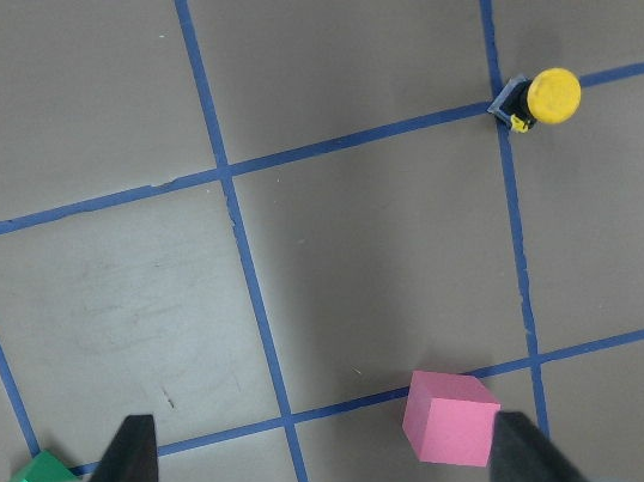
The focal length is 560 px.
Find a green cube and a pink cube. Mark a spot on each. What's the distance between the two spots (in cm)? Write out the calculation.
Green cube: at (47, 471), depth ≈ 50.7 cm
Pink cube: at (450, 412), depth ≈ 46.9 cm
Offset across the image ≈ 36.0 cm
Depth offset = 50.7 − 46.9 = 3.8 cm
Distance = √(offset across the image² + depth offset²) = √(36.0² + 3.8²) = 36.2 cm
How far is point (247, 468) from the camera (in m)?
0.540
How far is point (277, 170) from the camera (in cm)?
47.7
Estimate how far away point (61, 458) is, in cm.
53.0
